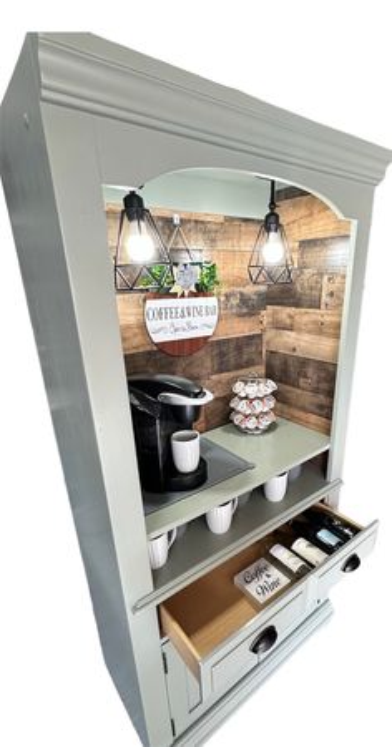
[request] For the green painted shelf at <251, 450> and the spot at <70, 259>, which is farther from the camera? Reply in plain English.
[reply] The green painted shelf at <251, 450>, I'd say.
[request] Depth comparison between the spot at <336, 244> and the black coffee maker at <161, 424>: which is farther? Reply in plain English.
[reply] It would be the spot at <336, 244>.
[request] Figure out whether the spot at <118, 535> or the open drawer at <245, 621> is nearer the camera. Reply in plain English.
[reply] The spot at <118, 535> is nearer.
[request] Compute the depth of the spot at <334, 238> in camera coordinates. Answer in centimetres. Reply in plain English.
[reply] Estimated at 117.7 centimetres.
